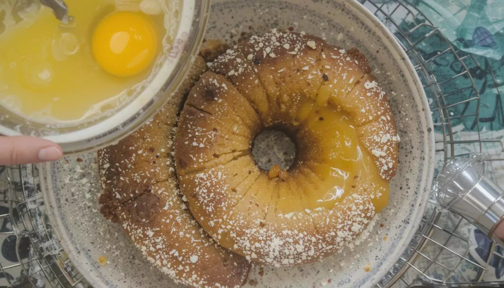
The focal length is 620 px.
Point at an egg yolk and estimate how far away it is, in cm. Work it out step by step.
Location: (125, 43)
Endpoints: (97, 61), (153, 24)
Size in the image = √((153 − 97)² + (61 − 24)²) = 67 px
True size ≈ 4.2 cm
Depth = focal length × true size / size in the image = 620 × 4.2 / 67 = 38.9 cm
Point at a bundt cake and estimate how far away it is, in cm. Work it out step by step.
Location: (317, 131)
Endpoints: (265, 264), (309, 36)
Size in the image = √((309 − 265)² + (264 − 36)²) = 232 px
True size ≈ 16.4 cm
Depth = focal length × true size / size in the image = 620 × 16.4 / 232 = 43.8 cm
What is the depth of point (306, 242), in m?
0.438
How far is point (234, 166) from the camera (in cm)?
44.2
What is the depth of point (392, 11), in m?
0.479
